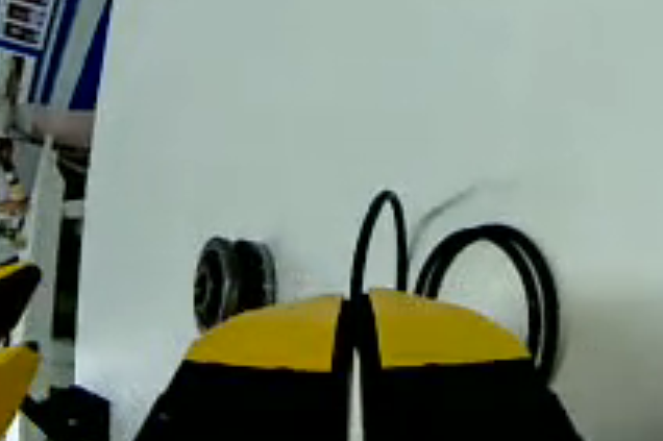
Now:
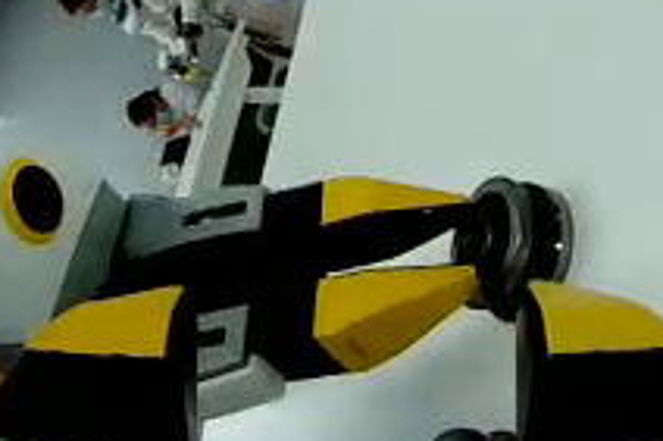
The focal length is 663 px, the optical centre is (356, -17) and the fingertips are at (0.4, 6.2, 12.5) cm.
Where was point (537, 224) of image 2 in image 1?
[244, 270]
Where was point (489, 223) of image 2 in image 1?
[210, 275]
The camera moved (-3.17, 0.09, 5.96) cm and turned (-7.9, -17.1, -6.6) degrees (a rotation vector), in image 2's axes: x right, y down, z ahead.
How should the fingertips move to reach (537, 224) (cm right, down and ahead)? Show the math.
In image 1: (244, 270)
Lens distortion: too large to triangulate
Estimated depth ~ 17.1 cm
Right of the camera ~ 5.0 cm
Down from the camera ~ 6.7 cm
From the fingertips = (right, down, depth) - fingertips = (5.0, 6.7, 17.1) - (0.4, 6.2, 12.5) = (4.6, 0.5, 4.6) cm
If I closed now, would that point be between the fingertips? no
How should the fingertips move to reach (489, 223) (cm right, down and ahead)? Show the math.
In image 1: (210, 275)
Lens distortion: too large to triangulate
Estimated depth ~ 18.2 cm
Right of the camera ~ 3.9 cm
Down from the camera ~ 7.0 cm
From the fingertips = (right, down, depth) - fingertips = (3.9, 7.0, 18.2) - (0.4, 6.2, 12.5) = (3.5, 0.8, 5.7) cm
If I closed now, would that point be between the fingertips? no
